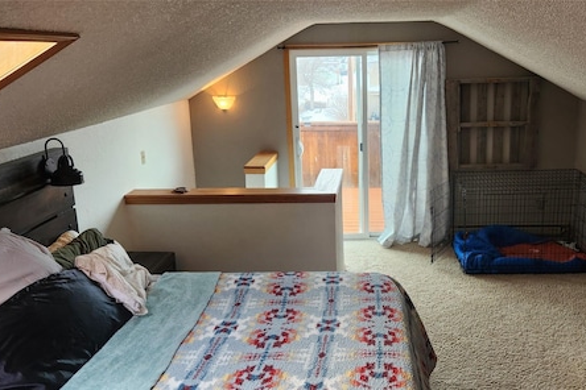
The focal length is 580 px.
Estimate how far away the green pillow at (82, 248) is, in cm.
297.5
